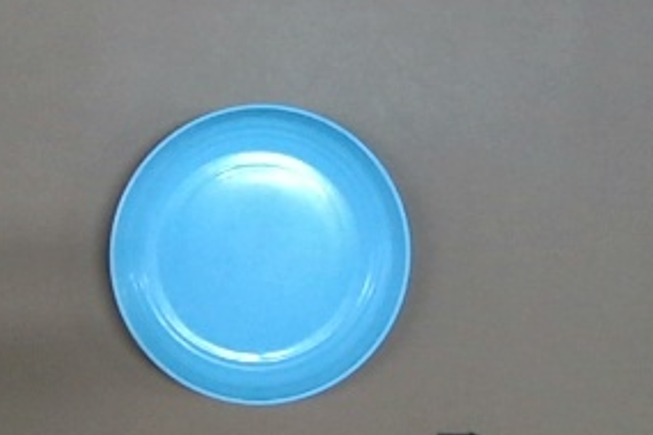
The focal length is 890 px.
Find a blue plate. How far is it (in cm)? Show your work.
Position in the image: (262, 246)
Edges: (260, 106), (260, 404)
Size in pixels = 404 - 106 = 298 px
Actual size: about 19.5 cm
Depth = focal length * actual size / size in pixels = 890 * 19.5 / 298 = 58.2 cm
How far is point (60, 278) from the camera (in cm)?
59.4
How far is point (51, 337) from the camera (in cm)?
59.4
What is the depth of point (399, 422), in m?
0.61
